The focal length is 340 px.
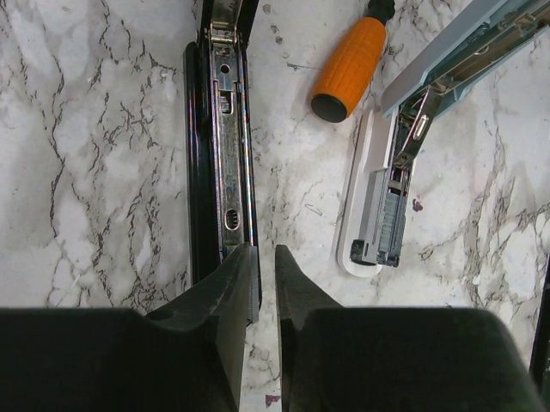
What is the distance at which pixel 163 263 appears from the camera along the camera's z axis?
173 mm

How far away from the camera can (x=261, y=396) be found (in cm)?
19.0

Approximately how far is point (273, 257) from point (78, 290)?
10.0 centimetres

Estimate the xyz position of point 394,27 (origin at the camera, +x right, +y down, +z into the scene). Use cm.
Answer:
(7.8, -12.2, 22.3)

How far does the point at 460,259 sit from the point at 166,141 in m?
0.212

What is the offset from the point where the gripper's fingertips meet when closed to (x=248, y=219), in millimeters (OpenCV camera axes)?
(-7, -14, 11)

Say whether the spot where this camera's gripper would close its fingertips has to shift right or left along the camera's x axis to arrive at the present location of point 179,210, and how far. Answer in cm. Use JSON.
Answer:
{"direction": "left", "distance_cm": 4.5}

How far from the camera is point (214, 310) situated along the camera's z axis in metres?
0.080

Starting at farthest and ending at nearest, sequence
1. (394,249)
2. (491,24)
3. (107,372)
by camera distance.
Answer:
(394,249)
(491,24)
(107,372)

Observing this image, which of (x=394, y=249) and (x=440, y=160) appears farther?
(x=440, y=160)

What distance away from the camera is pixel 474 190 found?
245mm

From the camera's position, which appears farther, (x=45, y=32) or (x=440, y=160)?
(x=440, y=160)

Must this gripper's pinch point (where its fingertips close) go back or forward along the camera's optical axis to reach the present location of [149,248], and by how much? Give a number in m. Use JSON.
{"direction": "forward", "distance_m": 0.022}

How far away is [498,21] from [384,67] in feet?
0.286

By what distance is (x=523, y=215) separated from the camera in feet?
0.859

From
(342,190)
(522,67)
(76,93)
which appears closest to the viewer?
(76,93)

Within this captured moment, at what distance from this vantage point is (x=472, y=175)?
9.63 inches

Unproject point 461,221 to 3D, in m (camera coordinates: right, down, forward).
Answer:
(0.132, 0.008, 0.240)

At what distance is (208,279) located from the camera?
0.335 feet

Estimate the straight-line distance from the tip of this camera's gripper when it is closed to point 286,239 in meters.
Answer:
0.048

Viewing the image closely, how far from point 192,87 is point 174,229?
0.238 feet

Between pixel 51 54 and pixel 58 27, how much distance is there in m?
0.013

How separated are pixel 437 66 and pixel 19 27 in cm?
19.8

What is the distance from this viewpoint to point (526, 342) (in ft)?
0.858

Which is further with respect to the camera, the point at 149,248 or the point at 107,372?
the point at 149,248

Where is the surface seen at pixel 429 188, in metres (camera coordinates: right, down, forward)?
(0.104, -0.015, 0.231)

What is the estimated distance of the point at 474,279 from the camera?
0.802ft
